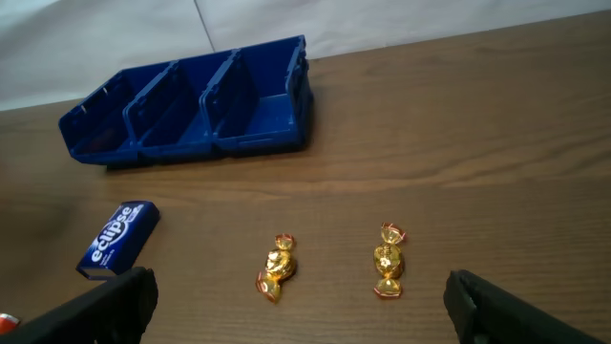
(1) the blue box at [117, 244] broader than 2.7 cm
Reply YES or NO.
Solution: YES
(2) Which one is farther, camera-wise: the blue box at [117, 244] or the gold candy at [281, 264]?
Solution: The blue box
(3) Estimate the distance that separates the blue box at [117, 244] and the gold candy at [281, 264]. Give it in centimeters. Roughly is fine.
Solution: Roughly 16 cm
